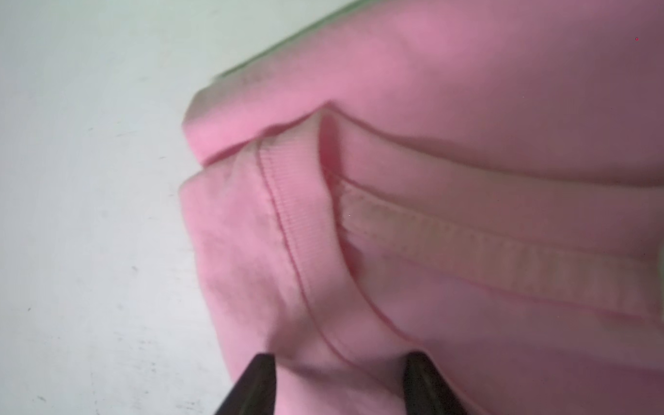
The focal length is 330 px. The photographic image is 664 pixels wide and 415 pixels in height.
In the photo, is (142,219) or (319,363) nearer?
(319,363)

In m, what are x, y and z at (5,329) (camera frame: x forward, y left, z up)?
(0.213, 0.208, -0.072)

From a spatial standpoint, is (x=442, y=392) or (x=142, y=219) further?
(x=142, y=219)

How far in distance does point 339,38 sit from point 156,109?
80 mm

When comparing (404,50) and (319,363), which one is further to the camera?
(319,363)

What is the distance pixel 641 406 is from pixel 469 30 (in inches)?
3.57

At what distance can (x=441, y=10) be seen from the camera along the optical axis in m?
0.076

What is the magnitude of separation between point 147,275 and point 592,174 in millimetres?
160

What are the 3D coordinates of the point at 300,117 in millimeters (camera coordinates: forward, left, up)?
(96, 9, 25)

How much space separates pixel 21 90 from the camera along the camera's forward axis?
16.1 centimetres

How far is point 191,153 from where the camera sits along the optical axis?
0.121 metres

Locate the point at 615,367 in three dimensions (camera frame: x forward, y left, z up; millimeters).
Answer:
(78, -66, -34)

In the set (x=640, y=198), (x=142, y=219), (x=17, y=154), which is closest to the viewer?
(x=640, y=198)

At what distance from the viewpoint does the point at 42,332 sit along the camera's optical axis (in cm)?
19.3

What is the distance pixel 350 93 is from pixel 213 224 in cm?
6.3

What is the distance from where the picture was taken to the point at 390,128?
3.43 inches

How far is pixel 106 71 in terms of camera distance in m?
0.133

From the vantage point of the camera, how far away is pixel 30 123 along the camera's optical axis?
0.163 m

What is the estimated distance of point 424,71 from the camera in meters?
0.081

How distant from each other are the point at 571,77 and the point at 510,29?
17mm

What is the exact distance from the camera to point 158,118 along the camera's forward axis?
125 millimetres

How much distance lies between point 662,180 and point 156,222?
15.8 centimetres

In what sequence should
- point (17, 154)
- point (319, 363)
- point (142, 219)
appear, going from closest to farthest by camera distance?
point (319, 363)
point (142, 219)
point (17, 154)
